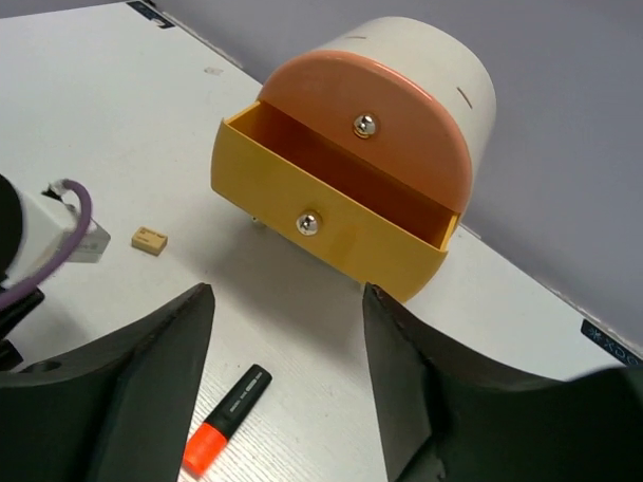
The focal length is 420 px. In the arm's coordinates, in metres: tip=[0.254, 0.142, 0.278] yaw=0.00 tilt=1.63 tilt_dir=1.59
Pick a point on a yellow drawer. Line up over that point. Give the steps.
Yellow drawer: pixel (355, 241)
Going straight down, the gripper lands at: (213, 476)
Offset right in the image ≈ 0.083 m
Offset up in the image ≈ 0.159 m
Image right, in the arm's axes = (cos(yaw), sin(yaw)) = (cos(0.00), sin(0.00)) = (1.000, 0.000)
Image up, in the arm's axes = (-sin(yaw), cos(yaw)) = (0.000, 1.000)
Move = offset right × image right + offset up × image up = 0.083 × (1.000, 0.000) + 0.159 × (0.000, 1.000) = (0.083, 0.159) m
New position = tip + move = (0.254, 0.142) + (0.083, 0.159) = (0.337, 0.301) m
Distance to move = √(0.083² + 0.159²) = 0.179 m
Lined up before moving (within 0.02 m)? 0.179 ≥ 0.02, so no
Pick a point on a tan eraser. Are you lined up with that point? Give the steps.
Tan eraser: pixel (147, 239)
Going straight down, the gripper lands at: (213, 476)
Offset right in the image ≈ -0.110 m
Offset up in the image ≈ 0.225 m
Image right, in the arm's axes = (cos(yaw), sin(yaw)) = (cos(0.00), sin(0.00)) = (1.000, 0.000)
Image up, in the arm's axes = (-sin(yaw), cos(yaw)) = (0.000, 1.000)
Move = offset right × image right + offset up × image up = -0.110 × (1.000, 0.000) + 0.225 × (0.000, 1.000) = (-0.110, 0.225) m
New position = tip + move = (0.254, 0.142) + (-0.110, 0.225) = (0.144, 0.367) m
Distance to move = √((-0.110)² + 0.225²) = 0.250 m
Lined up (within 0.02 m)? 0.250 ≥ 0.02, so no
